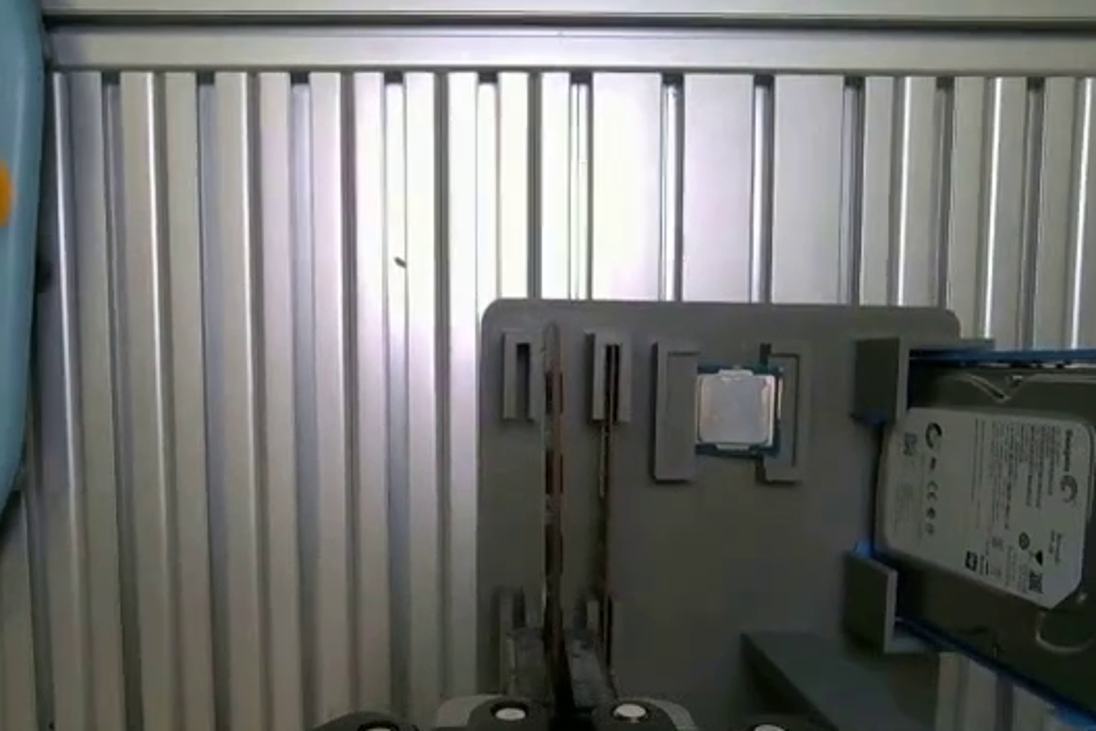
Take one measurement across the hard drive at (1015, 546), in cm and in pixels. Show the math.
Physical size ≈ 10.3 cm
Edges: (1015, 358), (1015, 673)
Size in pixels = 673 - 358 = 315 px
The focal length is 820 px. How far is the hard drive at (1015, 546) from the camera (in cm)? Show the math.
Depth = focal length · physical size / size in pixels = 820 · 10.3 / 315 = 26.8 cm
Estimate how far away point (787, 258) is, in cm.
35.3
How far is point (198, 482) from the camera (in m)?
0.357
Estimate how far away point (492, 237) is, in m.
0.351
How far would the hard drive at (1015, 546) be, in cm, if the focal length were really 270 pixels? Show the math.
Depth = focal length · physical size / size in pixels = 270 · 10.3 / 315 = 8.8 cm
